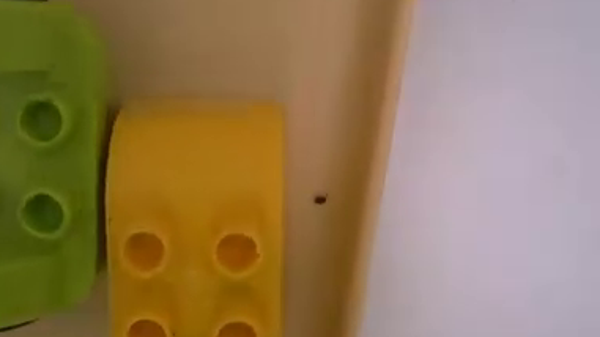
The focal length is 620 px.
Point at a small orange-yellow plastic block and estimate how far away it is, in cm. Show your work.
Pixel: (196, 178)
Edge pixels: (109, 252), (282, 252)
Span in pixels = 282 − 109 = 173 px
Real span ≈ 3.1 cm
Depth = focal length × real span ÷ span in pixels = 620 × 3.1 ÷ 173 = 11.1 cm
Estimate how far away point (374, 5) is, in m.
0.120
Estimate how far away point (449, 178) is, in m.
0.129
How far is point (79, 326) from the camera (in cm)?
13.6
